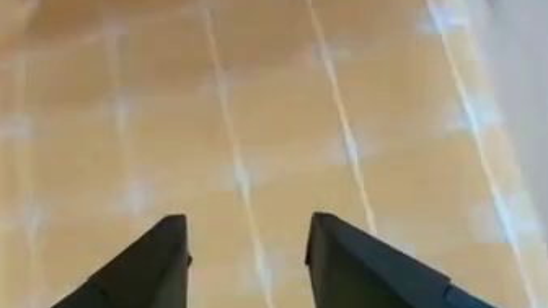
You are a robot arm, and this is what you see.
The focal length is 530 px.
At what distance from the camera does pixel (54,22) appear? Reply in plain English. Approximately 0.173 meters.
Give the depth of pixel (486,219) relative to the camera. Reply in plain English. Close to 0.161 meters.
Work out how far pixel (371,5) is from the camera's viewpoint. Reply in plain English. Approximately 0.175 meters.
